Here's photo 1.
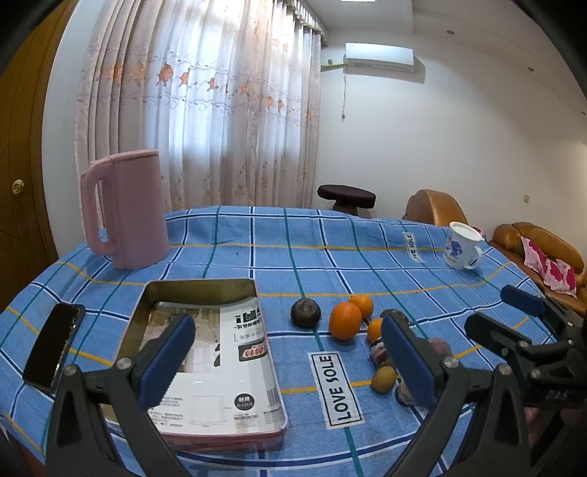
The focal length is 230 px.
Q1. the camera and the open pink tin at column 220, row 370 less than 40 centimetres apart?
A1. Yes

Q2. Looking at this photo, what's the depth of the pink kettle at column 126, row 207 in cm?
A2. Approximately 31.1 centimetres

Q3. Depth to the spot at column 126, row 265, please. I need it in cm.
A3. Approximately 34.2 centimetres

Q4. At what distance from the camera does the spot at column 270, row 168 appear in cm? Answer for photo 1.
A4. Approximately 179.9 centimetres

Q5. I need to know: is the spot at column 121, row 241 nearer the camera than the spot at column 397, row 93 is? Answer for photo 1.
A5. Yes

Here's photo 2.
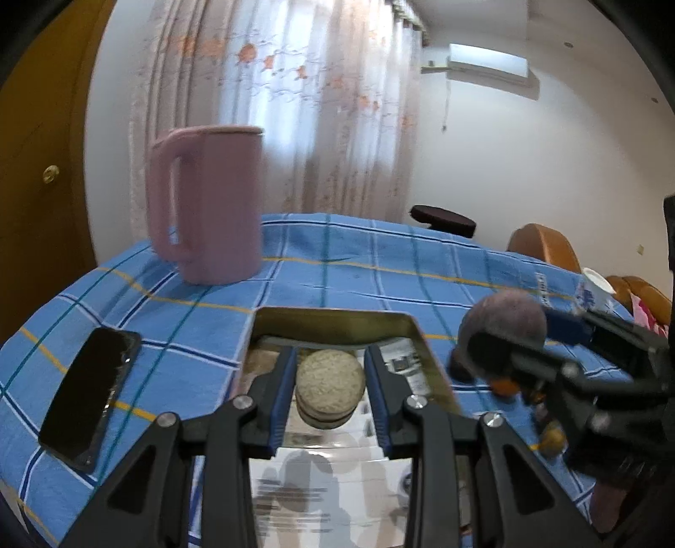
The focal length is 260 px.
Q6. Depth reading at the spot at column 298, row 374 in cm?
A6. Approximately 11.4 centimetres

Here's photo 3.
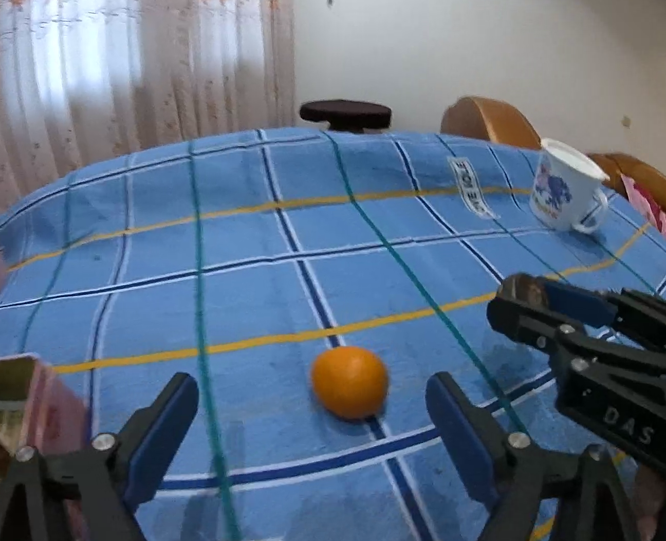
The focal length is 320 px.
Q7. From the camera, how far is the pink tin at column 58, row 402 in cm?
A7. Approximately 10.1 centimetres

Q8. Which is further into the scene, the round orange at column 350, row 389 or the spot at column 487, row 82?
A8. The spot at column 487, row 82

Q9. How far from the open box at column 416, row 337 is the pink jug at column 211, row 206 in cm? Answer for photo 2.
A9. Approximately 27.6 centimetres

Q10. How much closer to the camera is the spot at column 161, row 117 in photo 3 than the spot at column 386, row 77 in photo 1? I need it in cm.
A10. 76.4 centimetres

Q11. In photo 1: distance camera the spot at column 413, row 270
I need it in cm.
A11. Approximately 42.9 centimetres

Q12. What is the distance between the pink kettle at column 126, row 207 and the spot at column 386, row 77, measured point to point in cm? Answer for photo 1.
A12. Approximately 281.5 centimetres

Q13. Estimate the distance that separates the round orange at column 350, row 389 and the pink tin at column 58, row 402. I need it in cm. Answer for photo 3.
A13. Approximately 14.8 centimetres

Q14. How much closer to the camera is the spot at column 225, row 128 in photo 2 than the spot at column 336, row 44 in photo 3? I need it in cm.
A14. 169.5 centimetres

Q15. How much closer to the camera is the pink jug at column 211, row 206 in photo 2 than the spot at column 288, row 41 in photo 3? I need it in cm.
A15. 153.7 centimetres

